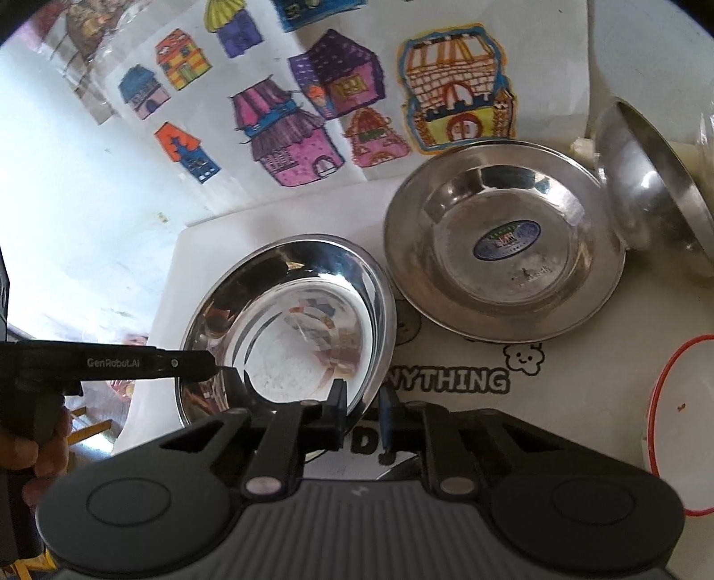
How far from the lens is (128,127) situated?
0.728 feet

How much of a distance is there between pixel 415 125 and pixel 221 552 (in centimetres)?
26.4

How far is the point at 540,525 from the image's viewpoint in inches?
1.54

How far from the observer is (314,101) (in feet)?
0.695

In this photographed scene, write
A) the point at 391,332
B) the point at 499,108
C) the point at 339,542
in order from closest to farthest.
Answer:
the point at 339,542, the point at 391,332, the point at 499,108

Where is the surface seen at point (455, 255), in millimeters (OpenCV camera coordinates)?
(61, -36, 215)

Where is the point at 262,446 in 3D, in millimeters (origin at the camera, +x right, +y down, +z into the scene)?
(-22, 30, 66)

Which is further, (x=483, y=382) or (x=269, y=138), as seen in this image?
(x=269, y=138)

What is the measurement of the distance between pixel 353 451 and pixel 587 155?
0.265m

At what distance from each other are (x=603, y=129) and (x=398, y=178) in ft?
0.586

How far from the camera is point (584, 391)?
0.151 meters

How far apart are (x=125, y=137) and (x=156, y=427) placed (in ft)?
0.932

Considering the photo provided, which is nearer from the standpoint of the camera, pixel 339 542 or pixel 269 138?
pixel 339 542

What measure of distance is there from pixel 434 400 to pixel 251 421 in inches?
4.99

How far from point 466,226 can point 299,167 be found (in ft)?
0.520

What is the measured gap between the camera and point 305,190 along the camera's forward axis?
0.988ft

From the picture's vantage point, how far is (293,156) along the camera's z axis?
26.6cm

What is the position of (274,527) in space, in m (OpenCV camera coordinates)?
(-0.014, 0.034, 0.042)

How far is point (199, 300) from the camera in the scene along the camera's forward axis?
11.90 inches

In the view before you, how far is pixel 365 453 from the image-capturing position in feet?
0.598

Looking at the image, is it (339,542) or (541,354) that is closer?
(339,542)

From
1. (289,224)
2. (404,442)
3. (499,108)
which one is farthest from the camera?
(289,224)

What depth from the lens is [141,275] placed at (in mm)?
506
